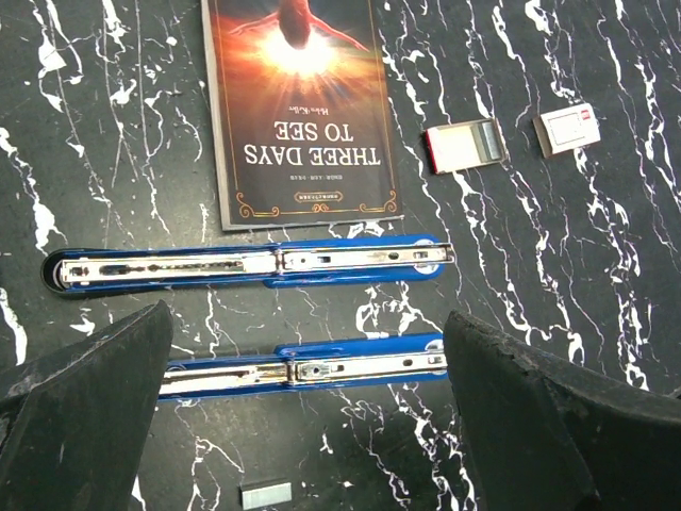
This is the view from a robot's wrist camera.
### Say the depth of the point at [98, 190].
Estimated at 29.1 centimeters.

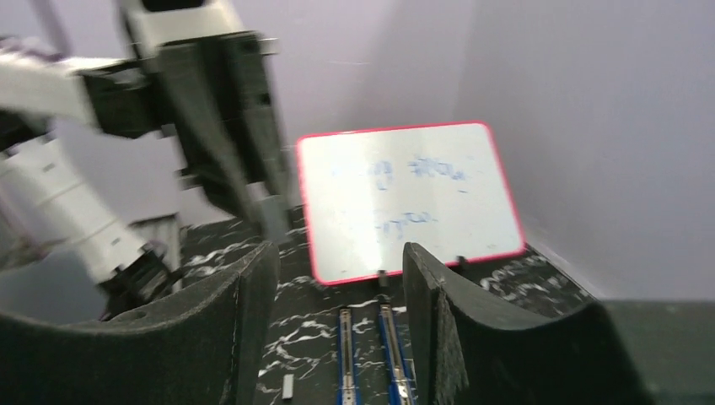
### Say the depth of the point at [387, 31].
Estimated at 80.2 centimeters.

